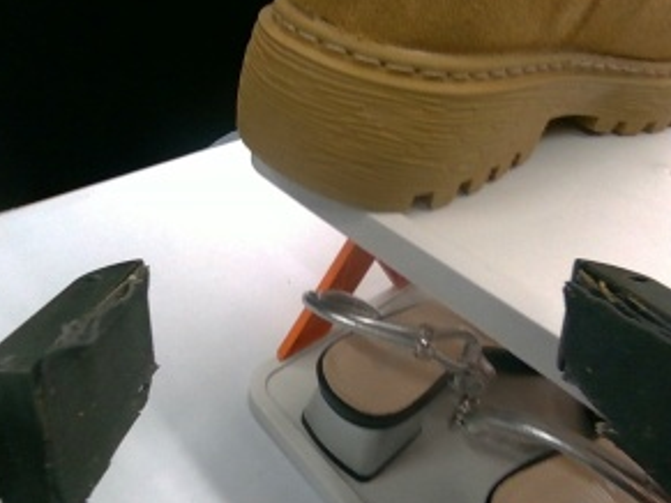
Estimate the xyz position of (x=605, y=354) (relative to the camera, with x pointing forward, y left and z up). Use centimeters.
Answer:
(8.3, -4.4, -1.7)

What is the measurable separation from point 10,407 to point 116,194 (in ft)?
1.364

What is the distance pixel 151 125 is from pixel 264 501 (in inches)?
45.24

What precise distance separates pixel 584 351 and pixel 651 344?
0.052 feet

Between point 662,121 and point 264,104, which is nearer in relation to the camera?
point 264,104

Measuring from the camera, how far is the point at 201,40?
1220 millimetres

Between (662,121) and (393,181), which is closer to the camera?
(393,181)

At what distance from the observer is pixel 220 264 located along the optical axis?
383 mm

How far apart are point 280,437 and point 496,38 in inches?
8.60

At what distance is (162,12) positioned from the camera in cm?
110.0

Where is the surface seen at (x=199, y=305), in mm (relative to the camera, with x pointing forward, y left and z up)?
(348, 96, -38)

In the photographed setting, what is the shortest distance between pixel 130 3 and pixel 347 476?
108.7 cm

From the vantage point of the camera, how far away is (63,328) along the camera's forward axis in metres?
0.069

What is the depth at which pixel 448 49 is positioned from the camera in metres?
0.134

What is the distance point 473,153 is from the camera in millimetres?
155

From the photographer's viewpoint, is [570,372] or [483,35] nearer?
[570,372]

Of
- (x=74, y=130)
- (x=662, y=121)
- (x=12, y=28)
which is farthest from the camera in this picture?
(x=74, y=130)

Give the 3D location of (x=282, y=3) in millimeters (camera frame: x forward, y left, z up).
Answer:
(149, 16, 74)

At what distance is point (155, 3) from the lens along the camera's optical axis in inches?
42.28

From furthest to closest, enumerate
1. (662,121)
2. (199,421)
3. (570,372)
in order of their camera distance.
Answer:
(199,421)
(662,121)
(570,372)

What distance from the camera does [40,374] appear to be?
0.200 ft

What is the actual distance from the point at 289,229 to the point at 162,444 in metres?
0.209

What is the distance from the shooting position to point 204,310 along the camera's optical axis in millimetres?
344
